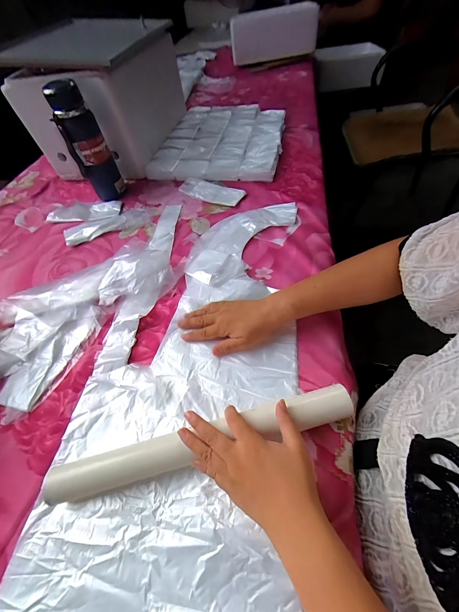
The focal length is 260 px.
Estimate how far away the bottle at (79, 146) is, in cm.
59.2
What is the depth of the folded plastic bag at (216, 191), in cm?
63.7
